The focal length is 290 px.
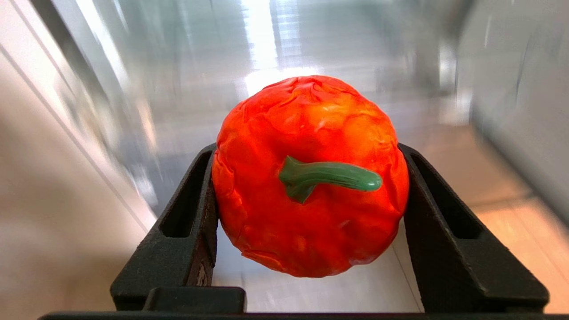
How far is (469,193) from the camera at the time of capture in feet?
2.92

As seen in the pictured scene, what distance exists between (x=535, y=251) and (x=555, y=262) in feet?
0.21

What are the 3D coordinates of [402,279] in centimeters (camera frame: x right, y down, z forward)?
(43.6, 44.7, 104.5)

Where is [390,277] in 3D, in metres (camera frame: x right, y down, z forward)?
(0.391, 0.442, 1.050)

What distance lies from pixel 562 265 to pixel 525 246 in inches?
4.96

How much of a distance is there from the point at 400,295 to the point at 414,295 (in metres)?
0.05

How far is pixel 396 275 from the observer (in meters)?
1.05

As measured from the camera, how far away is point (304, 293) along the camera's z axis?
1022 millimetres

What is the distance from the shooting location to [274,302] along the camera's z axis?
3.300 feet

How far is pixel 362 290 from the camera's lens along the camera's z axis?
3.367ft

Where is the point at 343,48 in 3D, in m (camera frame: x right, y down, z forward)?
(0.097, -0.181, 0.469)

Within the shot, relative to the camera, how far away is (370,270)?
106.5cm

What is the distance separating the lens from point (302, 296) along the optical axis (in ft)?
3.33

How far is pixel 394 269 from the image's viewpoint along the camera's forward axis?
106.7cm

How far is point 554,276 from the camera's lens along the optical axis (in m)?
1.05

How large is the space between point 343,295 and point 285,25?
3.031ft
